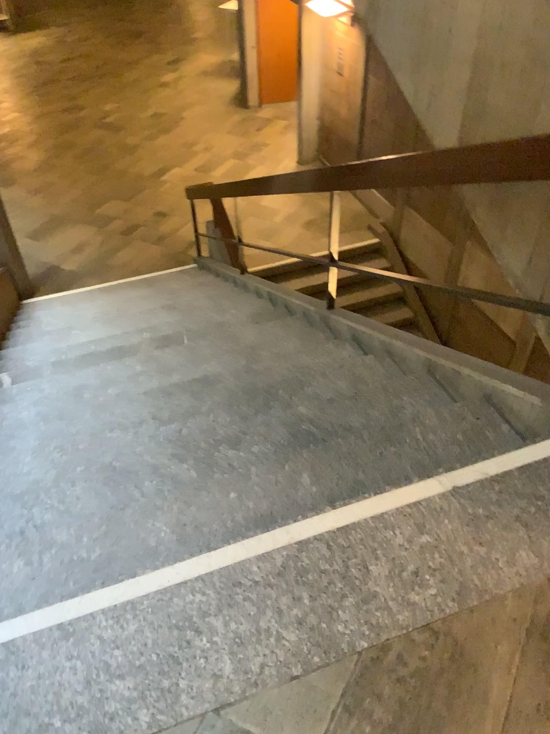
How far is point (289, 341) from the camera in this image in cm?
320

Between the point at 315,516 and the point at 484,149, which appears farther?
the point at 484,149

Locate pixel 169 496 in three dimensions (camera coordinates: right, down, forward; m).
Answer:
(-0.32, 0.42, 1.88)

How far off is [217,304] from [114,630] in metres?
3.22

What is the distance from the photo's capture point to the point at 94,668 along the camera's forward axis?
130 centimetres

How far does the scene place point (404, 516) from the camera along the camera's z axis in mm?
1555

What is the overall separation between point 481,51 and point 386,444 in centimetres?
129

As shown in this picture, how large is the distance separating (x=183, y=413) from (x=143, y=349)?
3.90ft

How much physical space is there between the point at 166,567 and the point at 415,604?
60 centimetres

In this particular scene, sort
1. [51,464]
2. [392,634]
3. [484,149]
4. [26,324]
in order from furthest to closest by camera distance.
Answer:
1. [26,324]
2. [51,464]
3. [484,149]
4. [392,634]

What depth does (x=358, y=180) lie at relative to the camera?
246 cm

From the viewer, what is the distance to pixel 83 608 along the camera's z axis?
1382 millimetres

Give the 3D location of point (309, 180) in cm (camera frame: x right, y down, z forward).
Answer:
(16, -80, 271)

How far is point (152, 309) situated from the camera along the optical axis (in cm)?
470

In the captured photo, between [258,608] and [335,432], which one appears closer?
[258,608]

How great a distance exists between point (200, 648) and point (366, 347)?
1772 mm

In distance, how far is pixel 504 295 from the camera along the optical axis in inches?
79.2

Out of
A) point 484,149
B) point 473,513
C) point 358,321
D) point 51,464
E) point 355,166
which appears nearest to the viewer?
point 473,513

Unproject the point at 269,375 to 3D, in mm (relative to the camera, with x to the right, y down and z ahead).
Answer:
(-21, 75, 2764)

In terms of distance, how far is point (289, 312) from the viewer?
3.75 metres

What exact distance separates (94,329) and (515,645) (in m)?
3.65

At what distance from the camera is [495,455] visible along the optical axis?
171 centimetres

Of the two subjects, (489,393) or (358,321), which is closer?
(489,393)
